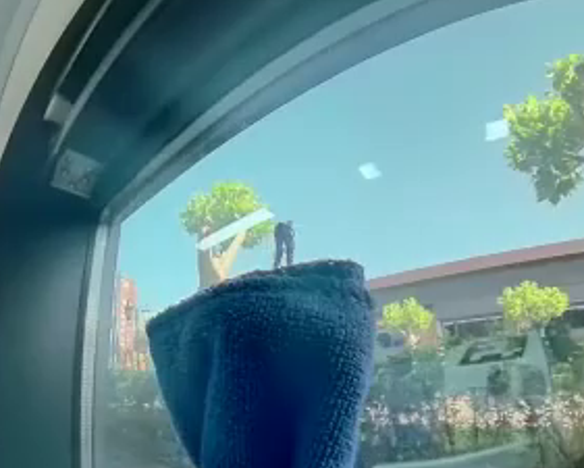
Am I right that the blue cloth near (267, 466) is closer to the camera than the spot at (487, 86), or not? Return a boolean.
True

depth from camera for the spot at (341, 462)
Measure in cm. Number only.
6.0

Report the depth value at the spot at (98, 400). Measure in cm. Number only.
24.8

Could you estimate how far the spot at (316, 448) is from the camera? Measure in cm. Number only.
6.1

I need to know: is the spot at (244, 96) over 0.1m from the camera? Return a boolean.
True

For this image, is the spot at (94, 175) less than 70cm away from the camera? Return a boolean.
True

